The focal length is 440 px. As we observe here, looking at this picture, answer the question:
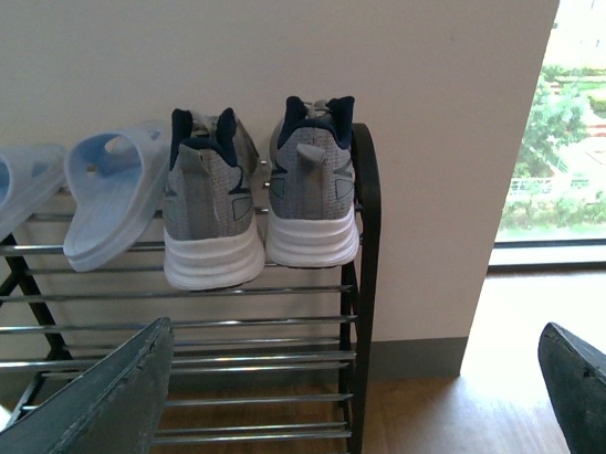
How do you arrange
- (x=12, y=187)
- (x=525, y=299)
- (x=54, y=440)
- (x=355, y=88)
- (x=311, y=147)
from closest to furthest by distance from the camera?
(x=54, y=440) → (x=311, y=147) → (x=12, y=187) → (x=355, y=88) → (x=525, y=299)

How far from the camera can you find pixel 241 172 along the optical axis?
354 millimetres

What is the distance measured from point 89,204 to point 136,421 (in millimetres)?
358

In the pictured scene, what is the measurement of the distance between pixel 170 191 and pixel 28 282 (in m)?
0.423

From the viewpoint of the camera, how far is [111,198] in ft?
1.296

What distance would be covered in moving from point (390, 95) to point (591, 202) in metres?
1.015

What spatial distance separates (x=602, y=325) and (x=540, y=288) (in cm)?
16.1

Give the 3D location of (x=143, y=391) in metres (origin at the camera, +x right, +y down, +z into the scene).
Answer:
(-0.030, 0.031, 0.084)

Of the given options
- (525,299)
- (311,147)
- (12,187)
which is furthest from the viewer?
(525,299)

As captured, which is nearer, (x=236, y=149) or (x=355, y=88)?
(x=236, y=149)

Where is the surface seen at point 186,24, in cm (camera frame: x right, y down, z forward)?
(-12.5, -21.8, 48.0)

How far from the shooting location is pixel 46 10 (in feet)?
1.547

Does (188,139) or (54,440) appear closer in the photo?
(54,440)

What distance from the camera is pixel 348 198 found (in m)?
0.344

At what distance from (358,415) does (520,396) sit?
459 mm

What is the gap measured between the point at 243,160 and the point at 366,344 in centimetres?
22.3

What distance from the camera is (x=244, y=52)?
0.494m

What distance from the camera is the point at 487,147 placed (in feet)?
1.849

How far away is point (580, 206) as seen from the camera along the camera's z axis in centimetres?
123.2

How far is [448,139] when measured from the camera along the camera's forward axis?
555 mm

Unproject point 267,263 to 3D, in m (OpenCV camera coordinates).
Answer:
(-0.033, 0.034, 0.412)

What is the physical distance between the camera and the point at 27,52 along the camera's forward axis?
493 millimetres

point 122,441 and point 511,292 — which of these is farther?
point 511,292
